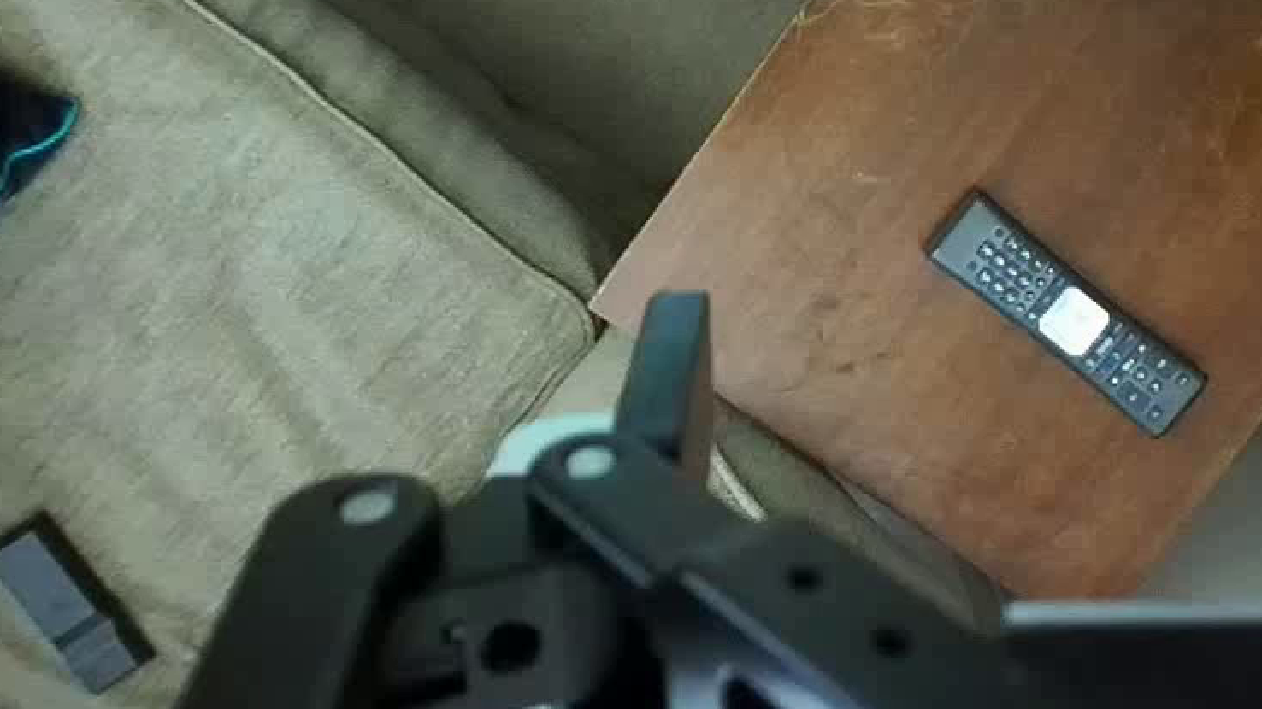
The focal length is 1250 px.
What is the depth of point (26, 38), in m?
0.820
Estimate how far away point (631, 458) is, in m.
0.115
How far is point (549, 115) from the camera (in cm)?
122.6
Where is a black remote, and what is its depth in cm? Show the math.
Pixel: (987, 248)
Opposite edges: (949, 221), (1182, 409)
Size in the image = √((1182 - 949)² + (409 - 221)²) = 299 px
Real size ≈ 18.6 cm
Depth = focal length × real size / size in the image = 1250 × 18.6 / 299 = 77.8 cm
